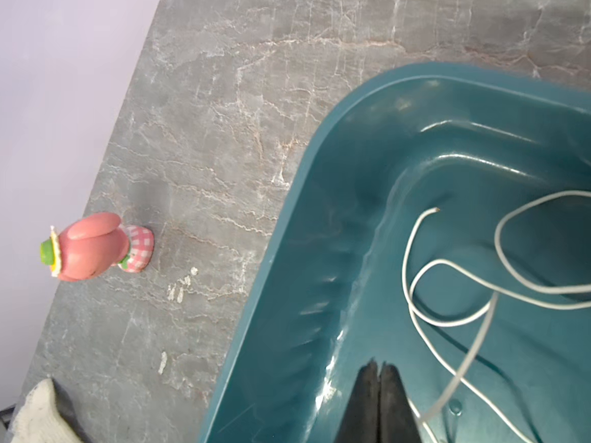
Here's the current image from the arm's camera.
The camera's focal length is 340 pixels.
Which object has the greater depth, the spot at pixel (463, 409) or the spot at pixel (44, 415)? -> The spot at pixel (44, 415)
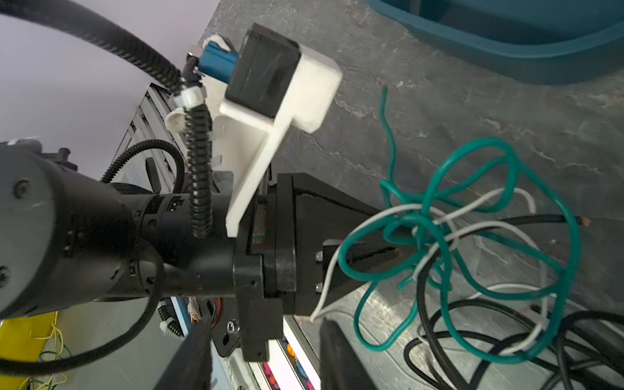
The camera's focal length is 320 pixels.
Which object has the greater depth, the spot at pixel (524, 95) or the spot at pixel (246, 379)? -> The spot at pixel (246, 379)
